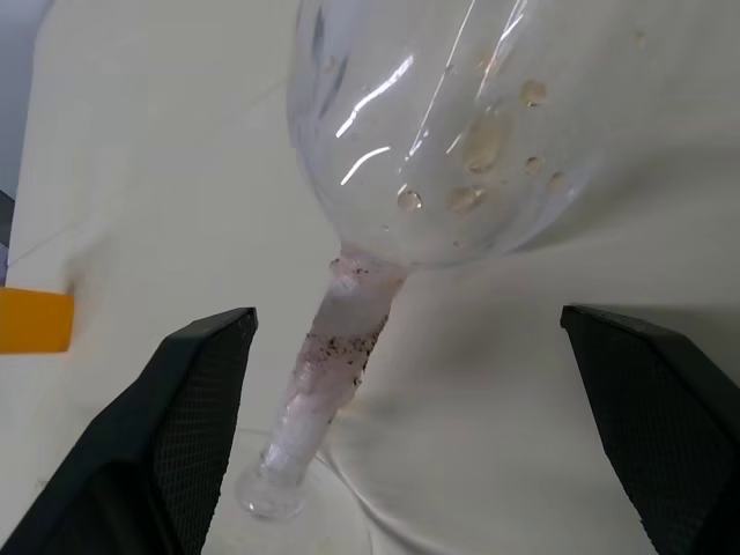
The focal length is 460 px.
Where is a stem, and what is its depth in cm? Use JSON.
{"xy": [353, 312], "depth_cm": 11.5}
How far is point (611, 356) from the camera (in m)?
0.083
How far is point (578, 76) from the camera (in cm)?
10.2
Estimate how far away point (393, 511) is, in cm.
14.8
